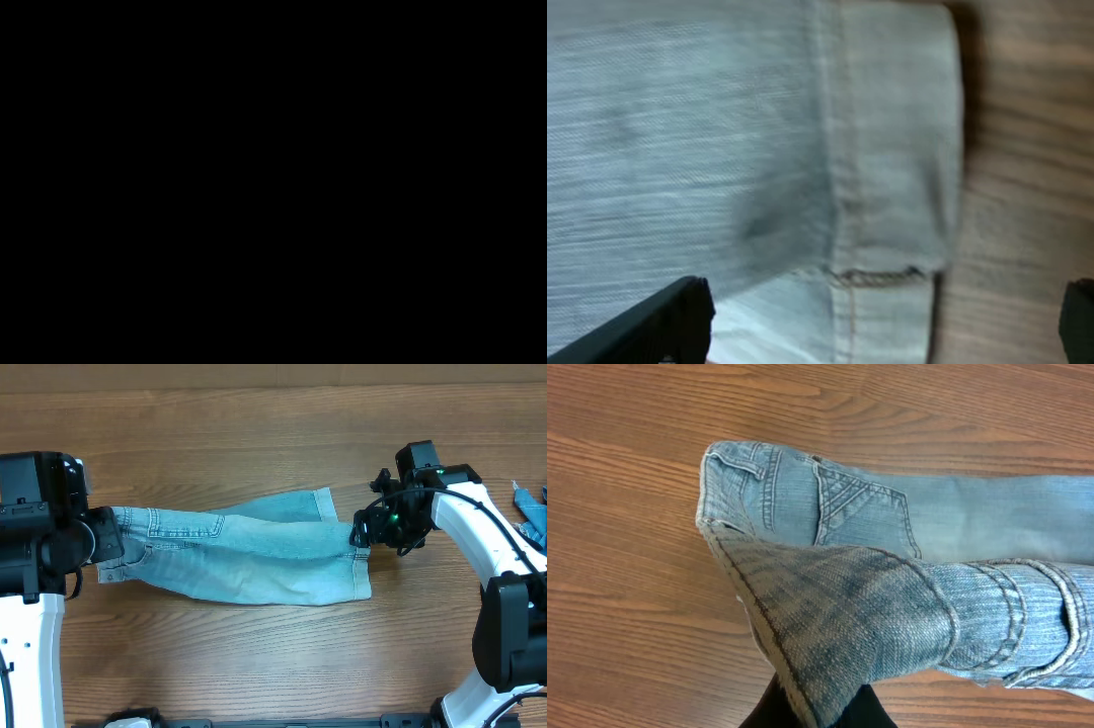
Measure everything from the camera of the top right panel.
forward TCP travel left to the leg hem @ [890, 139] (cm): 7
